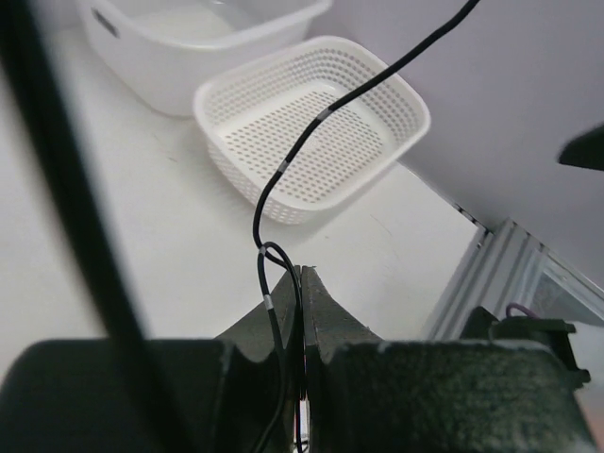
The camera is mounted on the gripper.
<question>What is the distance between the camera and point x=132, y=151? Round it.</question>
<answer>approx. 51 cm</answer>
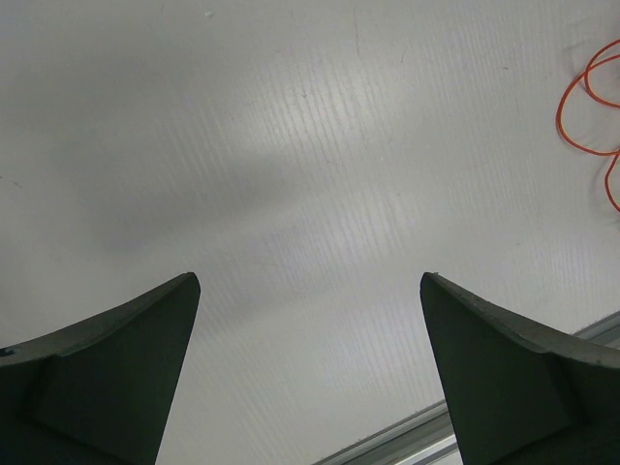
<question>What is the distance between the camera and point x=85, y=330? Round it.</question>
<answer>approx. 9 cm</answer>
